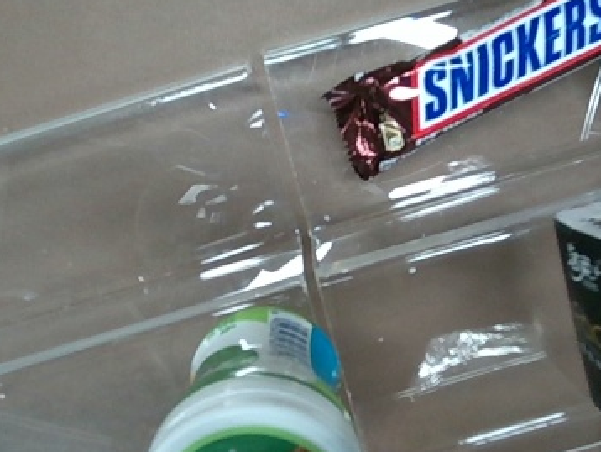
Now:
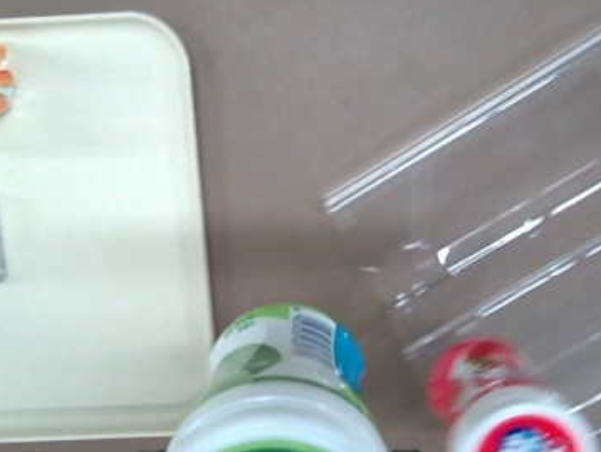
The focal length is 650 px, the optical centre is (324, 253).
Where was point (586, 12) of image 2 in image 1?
[167, 61]
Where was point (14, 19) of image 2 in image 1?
out of view
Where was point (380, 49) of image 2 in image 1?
out of view
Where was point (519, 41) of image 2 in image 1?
[73, 74]
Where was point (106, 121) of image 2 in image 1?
out of view
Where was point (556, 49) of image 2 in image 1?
[120, 98]
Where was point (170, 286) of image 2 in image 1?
out of view
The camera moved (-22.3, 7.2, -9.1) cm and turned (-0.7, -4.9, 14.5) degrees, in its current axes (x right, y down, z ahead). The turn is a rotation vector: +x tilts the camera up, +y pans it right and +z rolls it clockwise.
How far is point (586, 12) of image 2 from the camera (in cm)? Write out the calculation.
Match in image 1: (167, 61)
Lens distortion: small
Without the rotation = (167, 61) rotated by (0.7, 4.9, -14.5) degrees = (181, 94)
Shift in x = 181 - 586 = -405 px
Pixels from centre = 181 - 324 = -143 px
Depth = (focal length * move right - pixels from centre * move ahead) / shift = (650 * (-22.3) - (-143) * (-9.1)) / (-405) = (-14495 - 1301.3) / (-405) = -15796.3 / (-405) = 39.0 cm
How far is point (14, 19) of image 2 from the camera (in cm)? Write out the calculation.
Match in image 1: out of view, so can't triangulate
Estimated depth ≈ 38.7 cm
